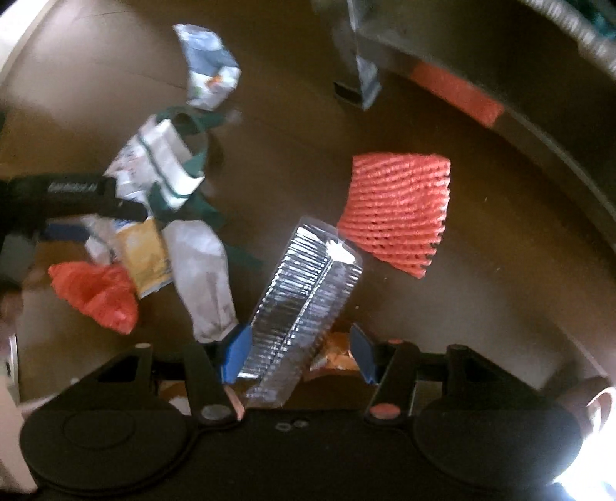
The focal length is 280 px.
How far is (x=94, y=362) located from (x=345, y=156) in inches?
16.43

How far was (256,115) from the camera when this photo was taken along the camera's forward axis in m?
0.26

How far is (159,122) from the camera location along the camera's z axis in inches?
10.45

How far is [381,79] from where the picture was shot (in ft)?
0.75

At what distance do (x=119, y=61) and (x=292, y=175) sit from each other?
38.8 cm

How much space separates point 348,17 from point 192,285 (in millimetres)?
237

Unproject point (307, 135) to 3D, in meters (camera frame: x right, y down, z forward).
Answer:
(0.005, -0.116, 0.247)

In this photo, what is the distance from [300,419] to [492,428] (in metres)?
0.04

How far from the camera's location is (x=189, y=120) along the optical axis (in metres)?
0.27

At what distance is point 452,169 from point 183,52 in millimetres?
353

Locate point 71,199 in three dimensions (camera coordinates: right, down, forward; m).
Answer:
(-0.163, -0.044, 0.150)

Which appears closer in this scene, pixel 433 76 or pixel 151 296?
pixel 433 76

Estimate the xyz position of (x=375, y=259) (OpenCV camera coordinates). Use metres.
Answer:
(0.059, -0.002, 0.230)

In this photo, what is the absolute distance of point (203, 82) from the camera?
249mm

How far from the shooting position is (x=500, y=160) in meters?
0.21

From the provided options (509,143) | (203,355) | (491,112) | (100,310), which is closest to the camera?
(203,355)

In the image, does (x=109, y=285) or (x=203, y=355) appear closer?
(x=203, y=355)

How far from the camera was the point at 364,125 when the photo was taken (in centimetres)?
23.5

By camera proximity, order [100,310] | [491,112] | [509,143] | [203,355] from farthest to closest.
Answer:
[100,310] > [509,143] > [491,112] > [203,355]

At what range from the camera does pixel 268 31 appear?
25.5cm

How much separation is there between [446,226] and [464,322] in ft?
0.28

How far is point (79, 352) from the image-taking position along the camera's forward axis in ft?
1.05

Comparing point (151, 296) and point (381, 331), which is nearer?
point (381, 331)
